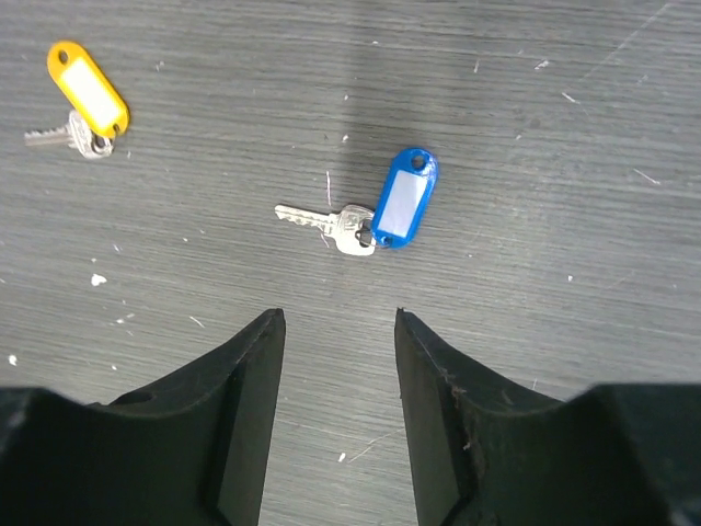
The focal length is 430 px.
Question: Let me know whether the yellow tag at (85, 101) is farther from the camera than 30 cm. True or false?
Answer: false

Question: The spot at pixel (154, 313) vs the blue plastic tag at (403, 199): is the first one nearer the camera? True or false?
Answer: false

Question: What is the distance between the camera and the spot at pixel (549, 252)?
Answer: Roughly 19.9 cm.

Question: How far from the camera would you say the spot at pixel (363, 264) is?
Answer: Somewhere near 21.9 cm.

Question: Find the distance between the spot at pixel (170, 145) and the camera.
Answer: 21.3 cm from the camera.

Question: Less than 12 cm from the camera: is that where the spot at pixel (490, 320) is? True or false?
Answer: false

